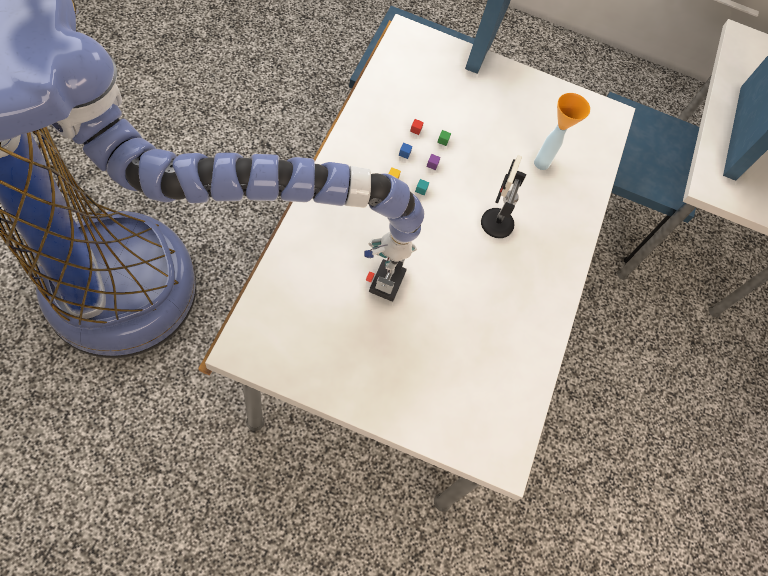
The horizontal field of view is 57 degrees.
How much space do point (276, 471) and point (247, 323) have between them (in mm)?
830

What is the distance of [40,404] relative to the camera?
263.4 centimetres

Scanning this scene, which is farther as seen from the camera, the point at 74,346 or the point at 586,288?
the point at 586,288

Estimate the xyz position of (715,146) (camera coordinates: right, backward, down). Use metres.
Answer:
(1.212, -2.603, -0.517)

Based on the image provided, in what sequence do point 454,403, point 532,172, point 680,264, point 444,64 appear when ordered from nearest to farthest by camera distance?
1. point 454,403
2. point 532,172
3. point 444,64
4. point 680,264

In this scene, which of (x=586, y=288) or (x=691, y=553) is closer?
(x=691, y=553)

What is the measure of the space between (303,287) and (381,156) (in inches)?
21.60

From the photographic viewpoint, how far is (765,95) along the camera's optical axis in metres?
2.458

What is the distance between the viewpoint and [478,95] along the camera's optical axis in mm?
2531

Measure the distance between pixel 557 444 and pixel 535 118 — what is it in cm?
127.1

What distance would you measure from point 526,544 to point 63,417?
177.7 centimetres

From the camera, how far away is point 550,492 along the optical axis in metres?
2.745

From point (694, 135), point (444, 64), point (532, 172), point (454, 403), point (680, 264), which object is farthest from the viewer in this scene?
point (680, 264)

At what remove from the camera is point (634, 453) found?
285.8 centimetres

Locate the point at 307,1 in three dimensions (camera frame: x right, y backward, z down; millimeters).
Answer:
(-395, -3674, -1478)

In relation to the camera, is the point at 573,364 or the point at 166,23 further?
the point at 166,23

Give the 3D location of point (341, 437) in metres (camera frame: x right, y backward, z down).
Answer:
(-0.163, -2.730, 0.573)

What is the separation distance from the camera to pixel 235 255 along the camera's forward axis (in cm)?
300.0

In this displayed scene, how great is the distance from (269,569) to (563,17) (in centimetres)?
306.6

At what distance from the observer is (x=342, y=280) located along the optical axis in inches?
84.55

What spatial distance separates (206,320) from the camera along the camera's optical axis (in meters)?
2.860

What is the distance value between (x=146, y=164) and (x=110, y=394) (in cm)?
137.4

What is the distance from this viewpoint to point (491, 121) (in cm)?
248.8
